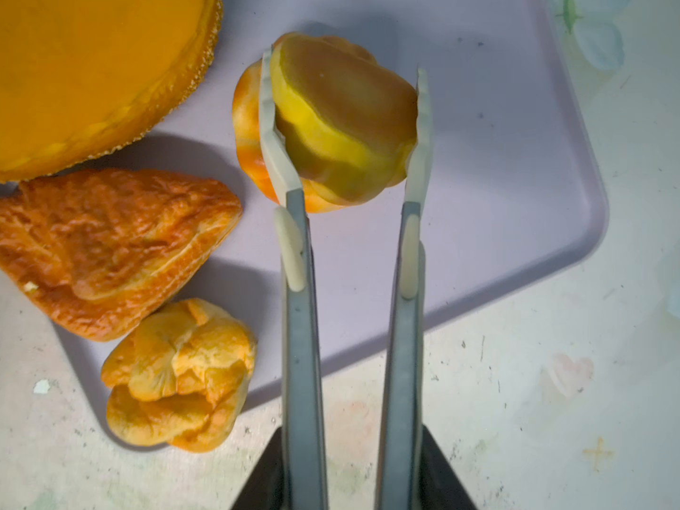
Q: Estimate the distance from the camera to the spot at pixel (x=660, y=129).
A: 24 centimetres
Q: Find the distance between the spot at pixel (x=464, y=475) and the camera.
A: 25 centimetres
Q: Please determine how far apart the spot at pixel (x=494, y=473) and the spot at pixel (x=417, y=487) are.
A: 23 centimetres
Q: Range to the spot at pixel (x=417, y=487)?
A: 7 centimetres
Q: Distance of the spot at pixel (x=6, y=287) from the lens?
A: 23 centimetres
Q: Checking: how far is the spot at pixel (x=208, y=351) from my camera right now?
A: 19 centimetres
Q: How much more distant from the viewpoint is the spot at pixel (x=494, y=473) than the spot at pixel (x=351, y=147)?
A: 11 centimetres
